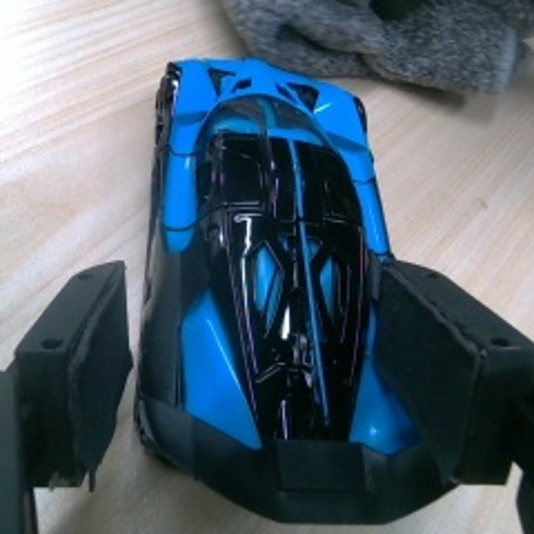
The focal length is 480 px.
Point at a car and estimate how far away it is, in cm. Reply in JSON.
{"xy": [270, 412], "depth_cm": 9.4}
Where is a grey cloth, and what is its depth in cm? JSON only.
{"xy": [455, 50], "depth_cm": 19.8}
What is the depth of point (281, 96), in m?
0.149
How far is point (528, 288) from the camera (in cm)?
16.5
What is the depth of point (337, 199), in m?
0.121
